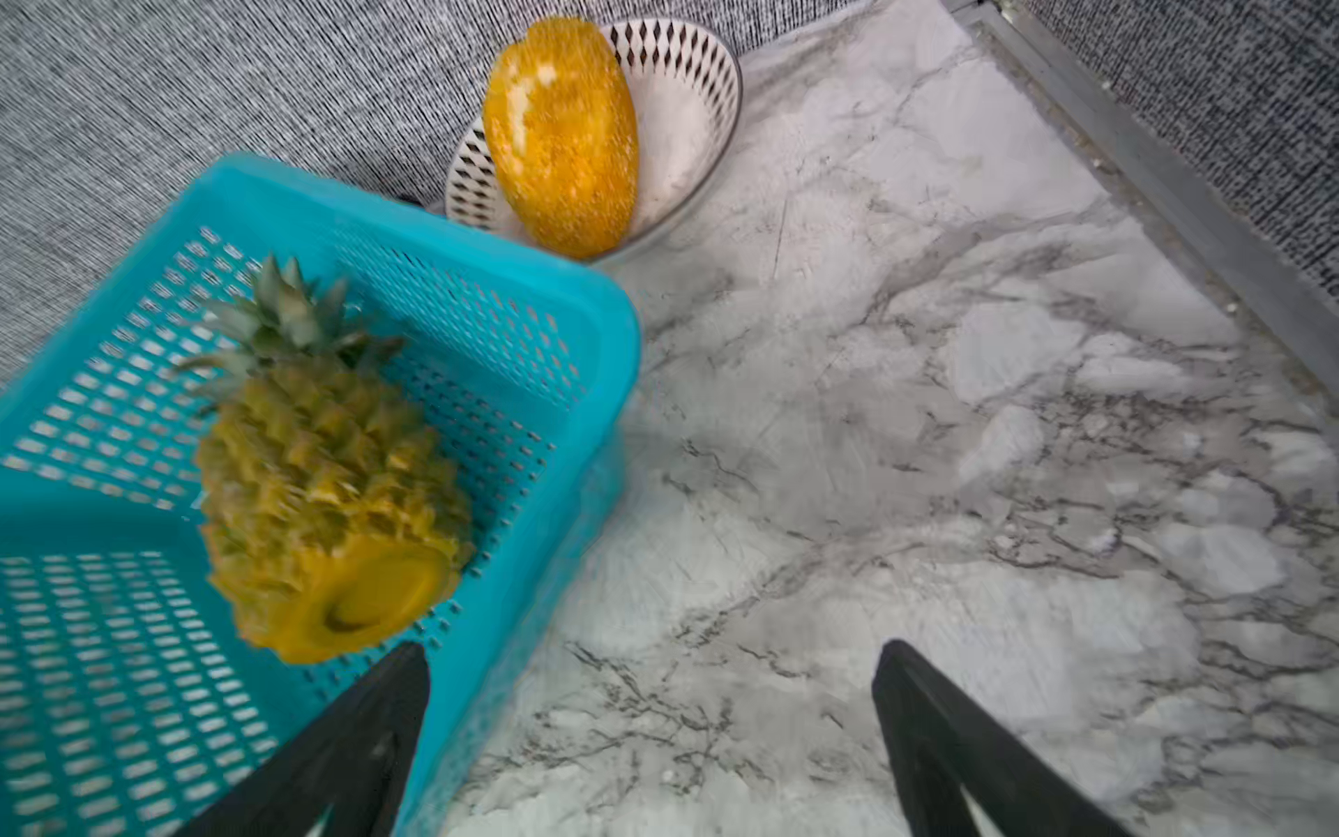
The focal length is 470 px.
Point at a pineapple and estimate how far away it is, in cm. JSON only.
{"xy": [337, 507], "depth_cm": 17.2}
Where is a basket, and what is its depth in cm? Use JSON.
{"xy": [146, 707], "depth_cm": 20.3}
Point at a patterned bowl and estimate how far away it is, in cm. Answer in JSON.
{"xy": [681, 68], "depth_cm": 31.3}
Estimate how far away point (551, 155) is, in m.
0.26
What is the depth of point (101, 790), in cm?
17.1
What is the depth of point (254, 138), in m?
0.35
